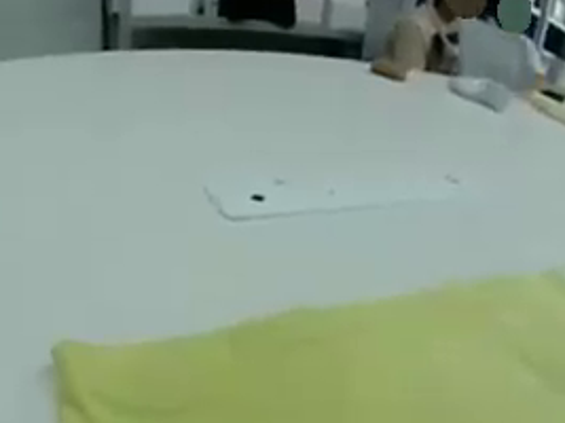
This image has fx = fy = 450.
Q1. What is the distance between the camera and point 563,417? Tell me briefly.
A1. Point 563,417 lies at roughly 184mm from the camera.

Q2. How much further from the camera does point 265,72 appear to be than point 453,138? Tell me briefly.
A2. The range offset of point 265,72 beyond point 453,138 is 123mm.

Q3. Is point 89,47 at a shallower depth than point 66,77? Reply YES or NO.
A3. NO

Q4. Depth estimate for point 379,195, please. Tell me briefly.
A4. The distance between the lens and point 379,195 is 372mm.

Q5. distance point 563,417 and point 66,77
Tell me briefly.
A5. A string stretched from point 563,417 to point 66,77 would measure 670mm.

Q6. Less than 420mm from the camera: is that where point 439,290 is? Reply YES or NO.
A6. YES

